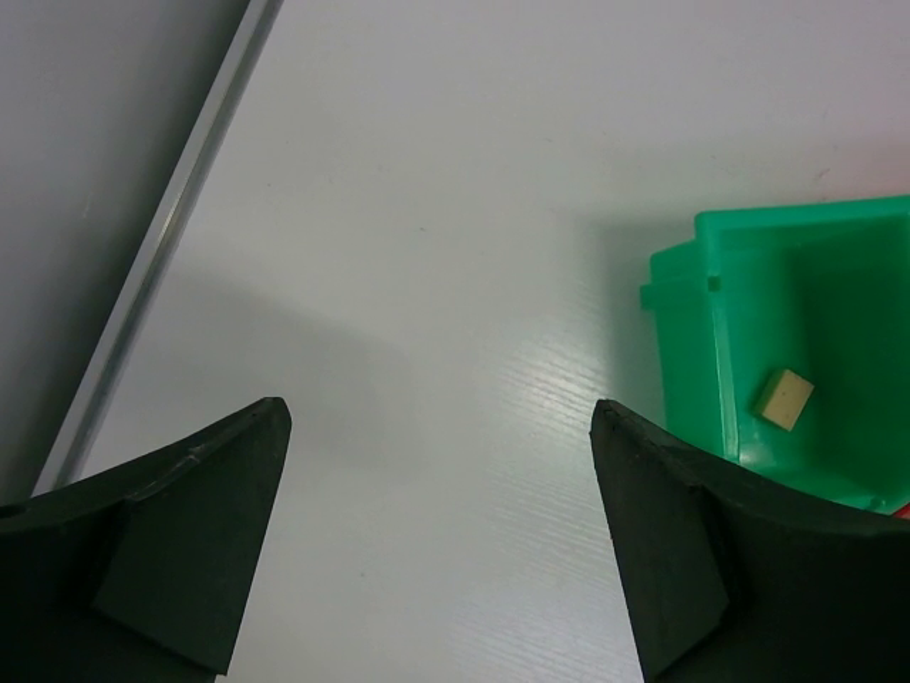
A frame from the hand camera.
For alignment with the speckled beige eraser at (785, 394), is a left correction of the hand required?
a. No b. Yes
a.
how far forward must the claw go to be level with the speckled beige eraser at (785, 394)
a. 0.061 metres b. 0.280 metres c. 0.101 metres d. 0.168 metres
c.
